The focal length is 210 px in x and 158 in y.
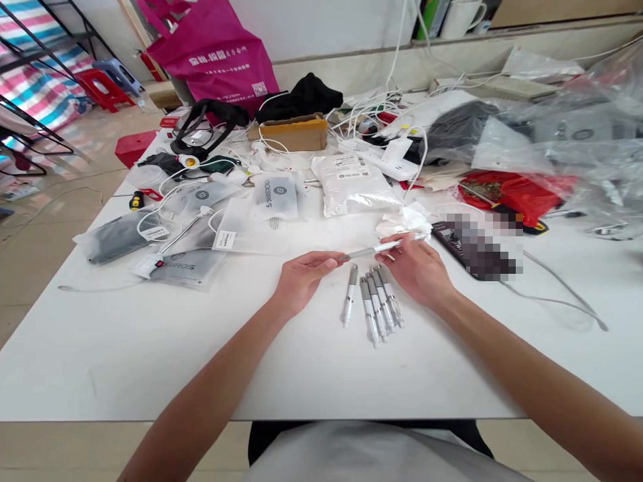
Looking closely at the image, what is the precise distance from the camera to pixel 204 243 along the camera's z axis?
417 millimetres

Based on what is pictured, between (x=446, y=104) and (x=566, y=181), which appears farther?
(x=446, y=104)

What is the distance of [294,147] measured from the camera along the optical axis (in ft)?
2.06

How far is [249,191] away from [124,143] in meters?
1.48

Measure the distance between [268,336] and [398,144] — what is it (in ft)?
1.91

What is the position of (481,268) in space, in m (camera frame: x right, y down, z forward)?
(0.304, 0.070, 0.418)

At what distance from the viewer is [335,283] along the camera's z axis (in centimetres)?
38.8

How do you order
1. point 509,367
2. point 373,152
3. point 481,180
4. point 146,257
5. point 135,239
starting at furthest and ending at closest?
point 373,152, point 481,180, point 135,239, point 146,257, point 509,367

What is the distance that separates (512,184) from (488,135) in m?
0.17

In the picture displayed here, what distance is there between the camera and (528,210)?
1.356ft

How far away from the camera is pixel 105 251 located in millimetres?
422

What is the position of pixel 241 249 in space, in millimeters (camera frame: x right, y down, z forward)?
(-160, 22, 409)

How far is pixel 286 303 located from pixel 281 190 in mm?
331

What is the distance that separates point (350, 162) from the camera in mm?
520

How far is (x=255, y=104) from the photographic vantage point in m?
0.67

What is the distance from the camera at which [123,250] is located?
430mm

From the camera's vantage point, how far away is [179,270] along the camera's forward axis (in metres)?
0.38

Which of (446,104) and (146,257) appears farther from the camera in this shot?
(446,104)

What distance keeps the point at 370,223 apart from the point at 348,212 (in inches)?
2.35

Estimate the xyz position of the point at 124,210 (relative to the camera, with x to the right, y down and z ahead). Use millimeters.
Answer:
(-493, -99, 498)

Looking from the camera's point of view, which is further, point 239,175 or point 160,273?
point 239,175

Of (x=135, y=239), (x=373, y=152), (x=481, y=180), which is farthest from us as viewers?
(x=373, y=152)

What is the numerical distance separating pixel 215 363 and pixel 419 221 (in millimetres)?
462
